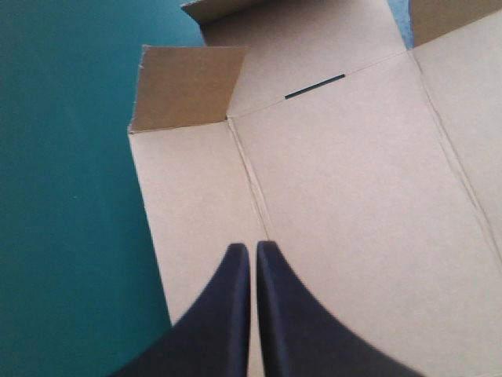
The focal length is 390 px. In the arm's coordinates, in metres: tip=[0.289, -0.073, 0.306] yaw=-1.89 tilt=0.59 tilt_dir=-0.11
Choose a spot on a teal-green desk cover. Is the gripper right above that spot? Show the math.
Teal-green desk cover: at (82, 304)
Going straight down, the gripper lands at: (287, 257)
Gap right in the picture ≈ -0.200 m
Gap up in the picture ≈ -0.039 m
Picture right, in the arm's axes = (cos(yaw), sin(yaw)) = (cos(-1.89), sin(-1.89)) = (-0.314, -0.949)
Picture up, in the arm's axes = (-sin(yaw), cos(yaw)) = (0.949, -0.314)
Move = gap right × picture right + gap up × picture up = -0.200 × (-0.314, -0.949) + (-0.039) × (0.949, -0.314) = (0.026, 0.202) m
Target = tip + move = (0.289, -0.073) + (0.026, 0.202) = (0.315, 0.129) m
Length of the move = √(0.026² + 0.202²) = 0.204 m
Lined up (within 0.02 m)? 0.204 ≥ 0.02, so no
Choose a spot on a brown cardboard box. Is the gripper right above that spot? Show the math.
Brown cardboard box: at (369, 172)
Going straight down, the gripper lands at: (287, 257)
Gap right in the picture ≈ 0.078 m
Gap up in the picture ≈ 0.074 m
Picture right, in the arm's axes = (cos(yaw), sin(yaw)) = (cos(-1.89), sin(-1.89)) = (-0.314, -0.949)
Picture up, in the arm's axes = (-sin(yaw), cos(yaw)) = (0.949, -0.314)
Move = gap right × picture right + gap up × picture up = 0.078 × (-0.314, -0.949) + 0.074 × (0.949, -0.314) = (0.046, -0.097) m
Target = tip + move = (0.289, -0.073) + (0.046, -0.097) = (0.335, -0.170) m
Length of the move = √(0.046² + (-0.097)²) = 0.107 m
Lined up (within 0.02 m)? 0.107 ≥ 0.02, so no
